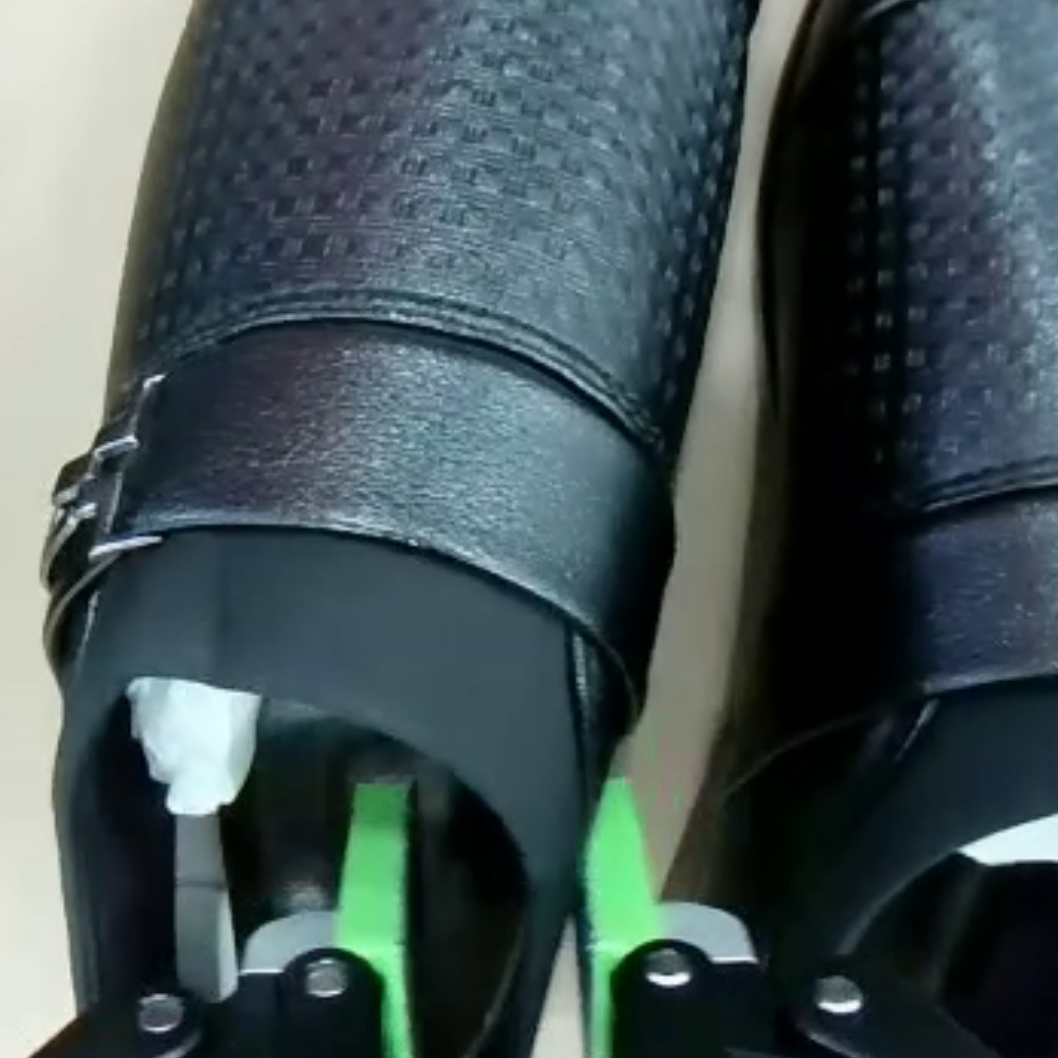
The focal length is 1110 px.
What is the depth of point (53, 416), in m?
0.20
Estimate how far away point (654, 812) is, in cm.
21.4
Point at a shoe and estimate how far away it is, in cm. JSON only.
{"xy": [361, 547], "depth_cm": 10.7}
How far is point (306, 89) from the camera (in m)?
0.13
